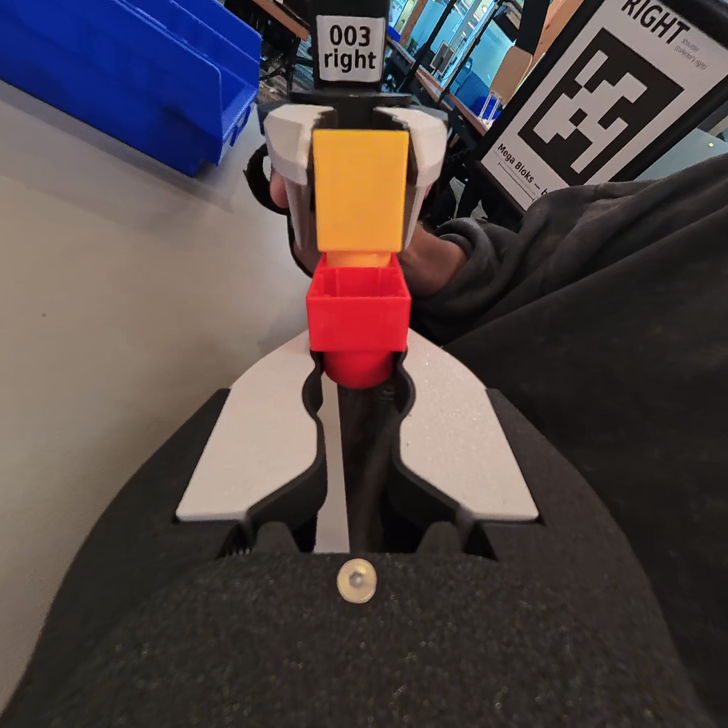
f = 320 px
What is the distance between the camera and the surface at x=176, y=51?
about 9.3 in
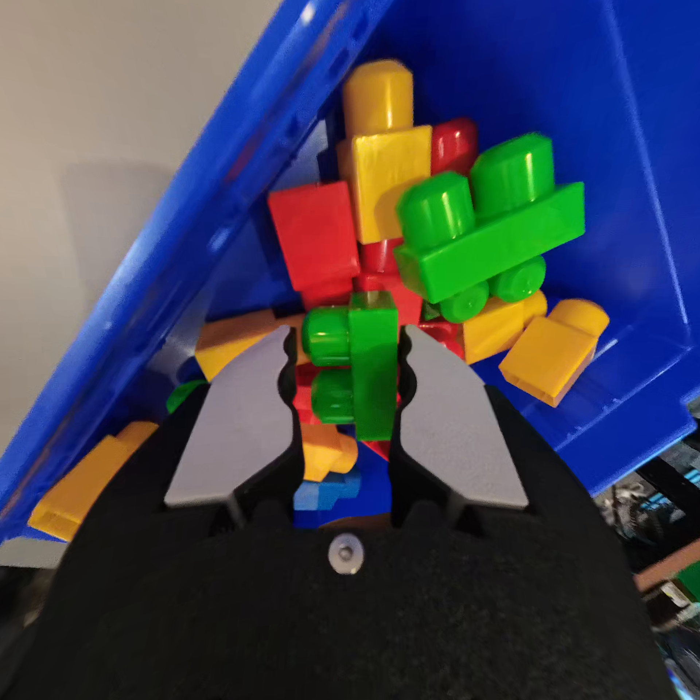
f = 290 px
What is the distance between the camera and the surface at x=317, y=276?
about 5.1 in
